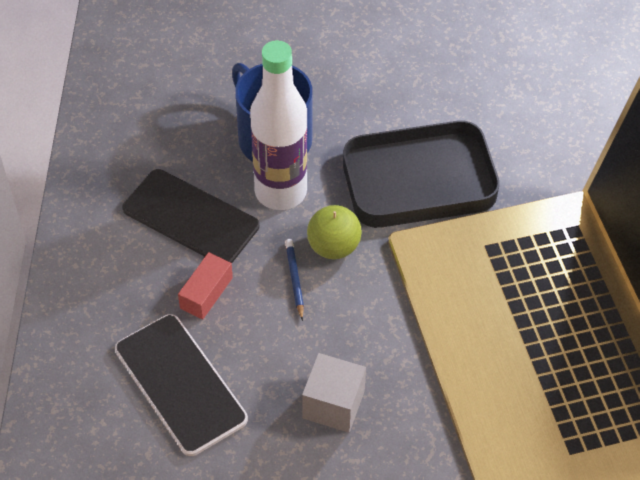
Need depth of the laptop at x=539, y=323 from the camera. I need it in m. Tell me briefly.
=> Approximately 1.45 metres.
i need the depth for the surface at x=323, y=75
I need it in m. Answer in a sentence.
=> The camera is 1.66 metres from the surface at x=323, y=75.
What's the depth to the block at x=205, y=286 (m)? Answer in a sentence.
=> The block at x=205, y=286 sits about 1.45 metres away.
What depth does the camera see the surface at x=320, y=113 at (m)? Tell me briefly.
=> Maybe 1.63 metres.
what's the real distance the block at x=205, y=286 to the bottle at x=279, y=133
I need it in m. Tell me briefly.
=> approx 0.18 metres
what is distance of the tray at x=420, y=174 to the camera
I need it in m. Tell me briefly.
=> 1.57 metres, roughly.
